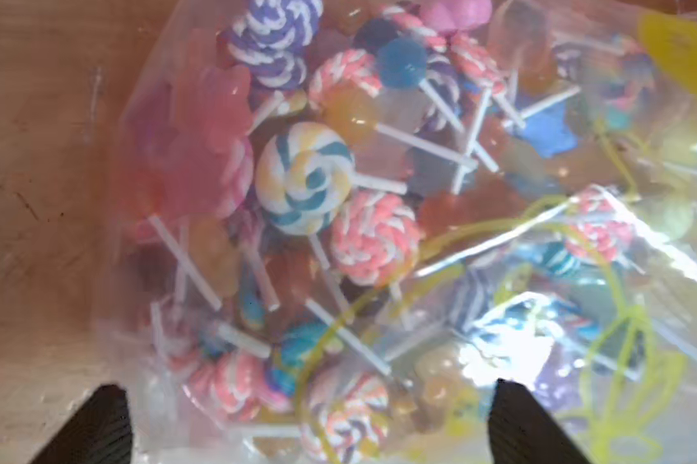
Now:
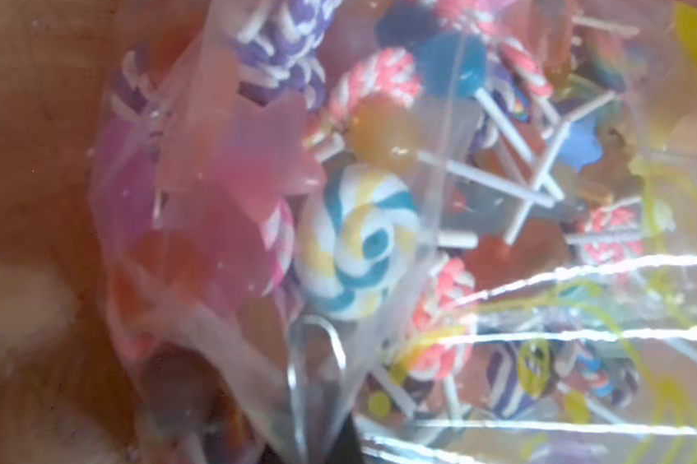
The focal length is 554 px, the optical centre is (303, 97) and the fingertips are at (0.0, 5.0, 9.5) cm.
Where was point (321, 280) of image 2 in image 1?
[274, 201]
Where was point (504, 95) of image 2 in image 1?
[446, 85]
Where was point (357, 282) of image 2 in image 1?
[301, 205]
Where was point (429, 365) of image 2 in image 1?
[368, 274]
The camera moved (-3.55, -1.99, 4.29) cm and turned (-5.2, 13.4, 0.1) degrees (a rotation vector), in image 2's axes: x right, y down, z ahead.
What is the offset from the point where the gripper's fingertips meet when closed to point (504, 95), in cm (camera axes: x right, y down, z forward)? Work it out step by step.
Match in image 1: (446, 85)
Lens distortion: small
Without the rotation = (446, 85) rotated by (5.2, -13.4, -0.1) degrees = (314, 35)
Shift in x = 314 - 504 = -190 px
Pixels from centre = 314 - 303 = 11 px
Depth = (focal length · move right - pixels from centre · move ahead) / shift = (554 · (-3.55) - 11 · 4.29) / (-190) = (-1966.7 - 47.19) / (-190) = -2013.89 / (-190) = 10.6 cm
Right of the camera = (x - centre x) · depth / focal length = (504 - 303) · 10.6 / 554 = 3.8 cm
Down from the camera = (y - centre y) · depth / focal length = (95 - 97) · 10.6 / 554 = 0.0 cm
From the fingertips = (right, down, depth) - fingertips = (3.8, 0.0, 10.6) - (0.0, 5.0, 9.5) = (3.8, -5.0, 1.1) cm
Would closing now pinch that exact spot? no
